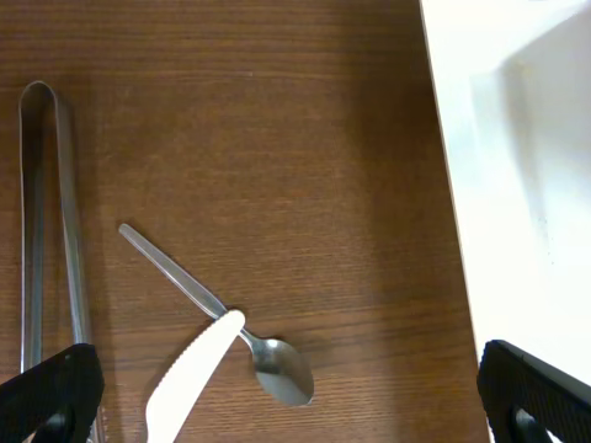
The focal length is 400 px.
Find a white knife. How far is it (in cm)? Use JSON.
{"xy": [181, 387], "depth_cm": 21.7}
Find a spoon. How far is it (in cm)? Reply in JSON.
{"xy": [285, 375], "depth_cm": 21.0}
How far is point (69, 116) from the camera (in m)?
0.230
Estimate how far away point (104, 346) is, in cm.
22.0
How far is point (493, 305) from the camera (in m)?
0.184
